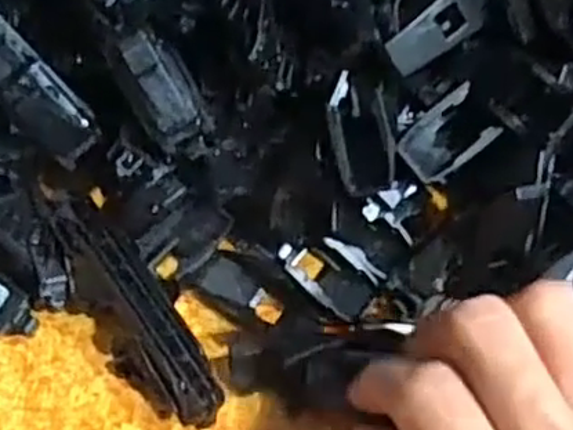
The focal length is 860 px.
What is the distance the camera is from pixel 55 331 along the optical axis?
272 millimetres

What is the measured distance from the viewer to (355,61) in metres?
0.26

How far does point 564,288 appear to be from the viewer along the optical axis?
208 millimetres

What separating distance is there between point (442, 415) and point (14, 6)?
0.17m

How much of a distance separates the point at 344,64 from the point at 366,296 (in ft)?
0.24

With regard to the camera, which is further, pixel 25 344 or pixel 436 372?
pixel 25 344

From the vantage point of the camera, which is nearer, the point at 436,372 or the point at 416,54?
the point at 436,372

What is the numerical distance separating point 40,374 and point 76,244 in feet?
0.14

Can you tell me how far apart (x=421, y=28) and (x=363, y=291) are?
84 mm

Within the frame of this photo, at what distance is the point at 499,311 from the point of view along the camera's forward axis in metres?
0.20

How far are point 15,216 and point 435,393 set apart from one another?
143mm

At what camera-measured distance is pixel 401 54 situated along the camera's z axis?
256 millimetres

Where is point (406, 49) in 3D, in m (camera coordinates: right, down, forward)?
(0.036, -0.050, 0.256)

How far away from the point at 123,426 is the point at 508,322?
0.12m

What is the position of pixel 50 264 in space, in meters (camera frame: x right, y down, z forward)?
(-0.071, 0.015, 0.261)

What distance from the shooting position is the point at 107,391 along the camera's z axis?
26.6 cm

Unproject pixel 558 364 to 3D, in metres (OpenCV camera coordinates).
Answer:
(0.063, 0.034, 0.201)

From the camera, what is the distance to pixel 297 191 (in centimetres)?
27.0

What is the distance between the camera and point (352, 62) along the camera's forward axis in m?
0.26

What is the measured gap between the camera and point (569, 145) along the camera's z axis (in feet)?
0.82
